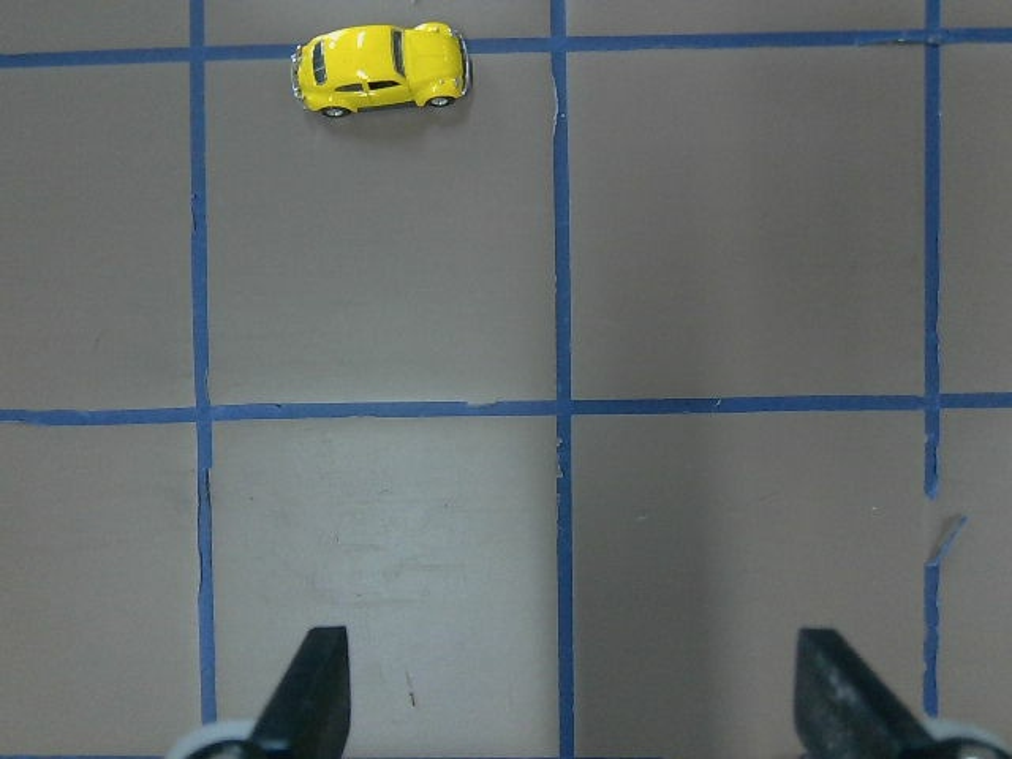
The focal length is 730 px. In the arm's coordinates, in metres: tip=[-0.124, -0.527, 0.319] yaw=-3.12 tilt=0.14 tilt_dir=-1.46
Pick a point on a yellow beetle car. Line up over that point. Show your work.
Yellow beetle car: pixel (353, 70)
Going straight down, the gripper lands at: (540, 481)
Error right in the image ≈ -0.110 m
Error up in the image ≈ 0.258 m
Image right, in the arm's axes = (cos(yaw), sin(yaw)) = (cos(-3.12), sin(-3.12)) = (-1.000, -0.022)
Image up, in the arm's axes = (-sin(yaw), cos(yaw)) = (0.022, -1.000)
Move = error right × image right + error up × image up = -0.110 × (-1.000, -0.022) + 0.258 × (0.022, -1.000) = (0.116, -0.256) m
Target = tip + move = (-0.124, -0.527) + (0.116, -0.256) = (-0.008, -0.783) m
Distance to move = √(0.116² + (-0.256)²) = 0.281 m
Lined up before the move (within 0.02 m)? 0.281 ≥ 0.02, so no
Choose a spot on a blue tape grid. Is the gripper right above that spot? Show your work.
Blue tape grid: pixel (201, 415)
Going straight down, the gripper lands at: (540, 481)
Error right in the image ≈ -0.226 m
Error up in the image ≈ 0.049 m
Image right, in the arm's axes = (cos(yaw), sin(yaw)) = (cos(-3.12), sin(-3.12)) = (-1.000, -0.022)
Image up, in the arm's axes = (-sin(yaw), cos(yaw)) = (0.022, -1.000)
Move = error right × image right + error up × image up = -0.226 × (-1.000, -0.022) + 0.049 × (0.022, -1.000) = (0.227, -0.044) m
Target = tip + move = (-0.124, -0.527) + (0.227, -0.044) = (0.103, -0.571) m
Distance to move = √(0.227² + (-0.044)²) = 0.231 m
Lined up (within 0.02 m)? 0.231 ≥ 0.02, so no
